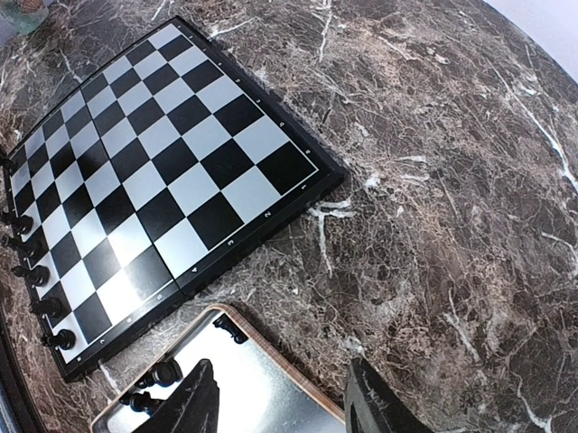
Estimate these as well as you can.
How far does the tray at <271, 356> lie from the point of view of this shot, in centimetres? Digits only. 18.6
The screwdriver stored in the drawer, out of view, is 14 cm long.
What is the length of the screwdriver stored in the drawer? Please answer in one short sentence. The screwdriver is 14 cm long.
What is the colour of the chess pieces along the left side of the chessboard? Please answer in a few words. Black
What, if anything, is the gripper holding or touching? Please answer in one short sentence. The gripper is not holding anything.
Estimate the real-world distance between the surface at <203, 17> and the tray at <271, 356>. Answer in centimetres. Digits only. 36.5
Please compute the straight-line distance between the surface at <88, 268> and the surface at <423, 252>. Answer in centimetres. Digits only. 26.0
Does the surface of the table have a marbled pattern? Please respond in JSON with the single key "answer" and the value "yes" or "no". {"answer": "yes"}
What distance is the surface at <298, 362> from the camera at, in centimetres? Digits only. 19.6
